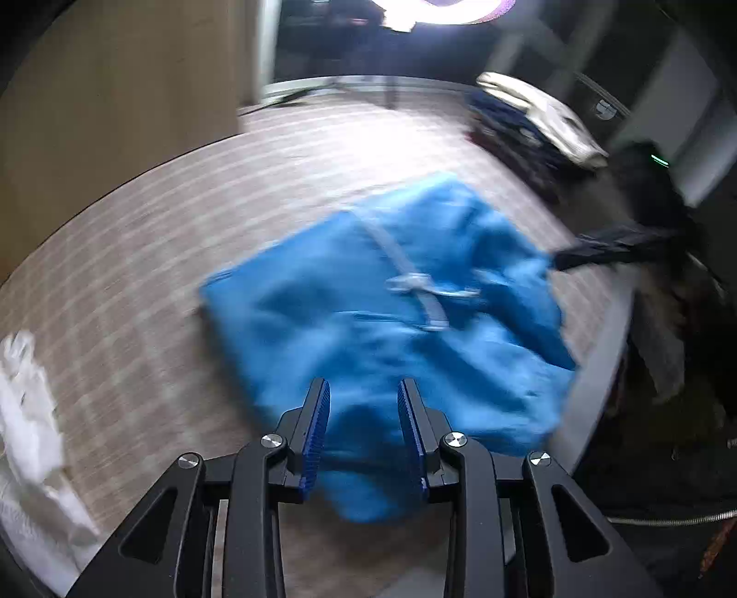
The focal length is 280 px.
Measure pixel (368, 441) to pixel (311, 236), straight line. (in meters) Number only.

0.15

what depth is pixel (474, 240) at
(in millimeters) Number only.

232

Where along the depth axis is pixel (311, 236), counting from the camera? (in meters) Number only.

0.20

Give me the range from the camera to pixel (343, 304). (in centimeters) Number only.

18

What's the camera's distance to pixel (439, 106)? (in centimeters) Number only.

48

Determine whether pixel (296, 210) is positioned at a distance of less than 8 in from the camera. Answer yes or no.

No.

